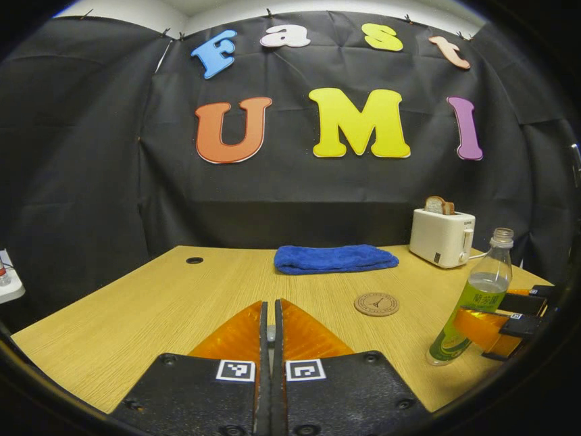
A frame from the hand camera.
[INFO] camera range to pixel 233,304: 38.6cm
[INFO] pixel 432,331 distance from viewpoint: 24.6cm
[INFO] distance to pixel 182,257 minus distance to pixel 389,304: 29.8cm
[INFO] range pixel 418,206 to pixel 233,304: 67.1cm
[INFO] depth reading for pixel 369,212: 69.5cm
